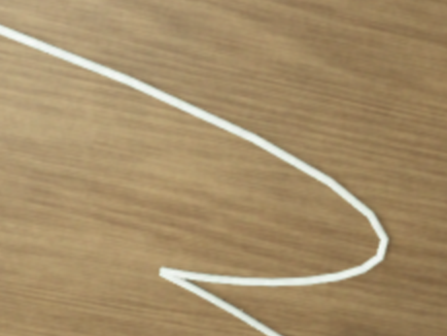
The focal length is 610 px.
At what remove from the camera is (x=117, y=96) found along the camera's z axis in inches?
8.94

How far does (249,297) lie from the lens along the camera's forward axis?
0.808 feet

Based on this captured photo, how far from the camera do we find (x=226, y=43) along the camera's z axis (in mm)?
222

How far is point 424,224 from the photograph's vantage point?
23.7 cm

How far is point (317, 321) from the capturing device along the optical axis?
0.25 meters

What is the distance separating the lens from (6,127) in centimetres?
23.1

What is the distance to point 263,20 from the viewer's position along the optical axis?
0.720ft
